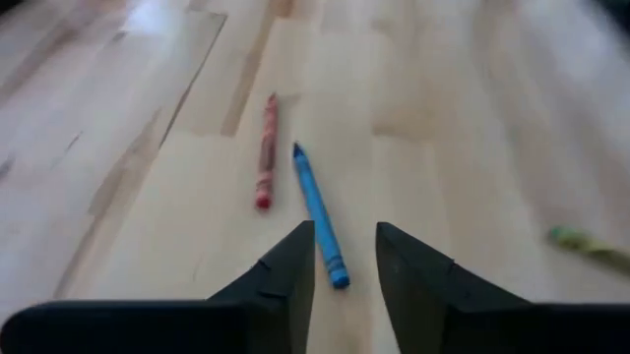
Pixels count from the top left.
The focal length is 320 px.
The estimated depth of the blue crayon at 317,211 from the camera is 170 millimetres.
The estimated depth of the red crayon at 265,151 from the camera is 193 millimetres.
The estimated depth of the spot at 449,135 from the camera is 212 millimetres.
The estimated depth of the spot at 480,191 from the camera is 186 millimetres.
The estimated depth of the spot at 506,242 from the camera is 167 millimetres.
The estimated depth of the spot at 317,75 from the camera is 246 millimetres.
